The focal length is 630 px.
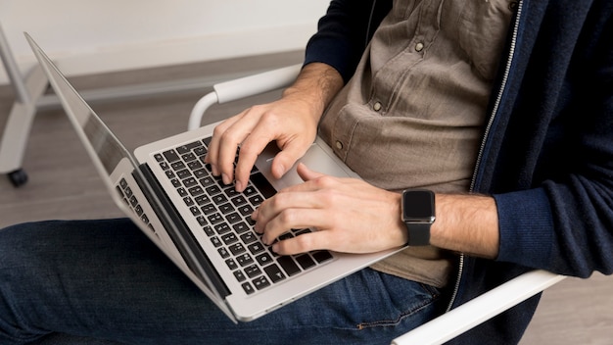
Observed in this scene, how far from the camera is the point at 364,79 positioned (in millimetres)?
1107

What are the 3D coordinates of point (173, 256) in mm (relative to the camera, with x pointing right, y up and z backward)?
(-151, -96, -714)

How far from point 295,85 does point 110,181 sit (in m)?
0.51

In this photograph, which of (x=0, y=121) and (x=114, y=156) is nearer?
(x=114, y=156)

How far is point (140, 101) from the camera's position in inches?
95.8

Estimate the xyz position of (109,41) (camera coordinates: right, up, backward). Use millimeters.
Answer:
(-805, 533, -2553)

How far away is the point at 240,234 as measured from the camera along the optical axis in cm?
90

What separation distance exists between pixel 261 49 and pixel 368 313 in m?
1.91

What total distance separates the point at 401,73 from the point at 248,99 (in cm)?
149

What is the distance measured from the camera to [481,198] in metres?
0.87

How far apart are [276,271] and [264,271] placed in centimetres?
2

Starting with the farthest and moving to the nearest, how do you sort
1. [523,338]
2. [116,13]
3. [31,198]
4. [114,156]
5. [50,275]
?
1. [116,13]
2. [31,198]
3. [523,338]
4. [50,275]
5. [114,156]

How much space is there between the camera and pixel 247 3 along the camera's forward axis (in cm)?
254

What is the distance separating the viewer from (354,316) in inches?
36.4

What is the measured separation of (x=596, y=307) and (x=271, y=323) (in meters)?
1.10

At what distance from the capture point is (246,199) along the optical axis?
0.96 meters

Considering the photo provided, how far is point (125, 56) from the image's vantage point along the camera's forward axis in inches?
102

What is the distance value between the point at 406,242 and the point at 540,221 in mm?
176

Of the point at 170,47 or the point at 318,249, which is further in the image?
the point at 170,47

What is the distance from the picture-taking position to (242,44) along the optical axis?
263cm

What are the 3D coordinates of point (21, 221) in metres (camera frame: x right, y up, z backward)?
(-0.90, -0.15, -1.96)

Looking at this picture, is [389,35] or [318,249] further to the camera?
[389,35]

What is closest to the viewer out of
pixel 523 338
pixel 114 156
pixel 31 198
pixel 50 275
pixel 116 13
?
pixel 114 156
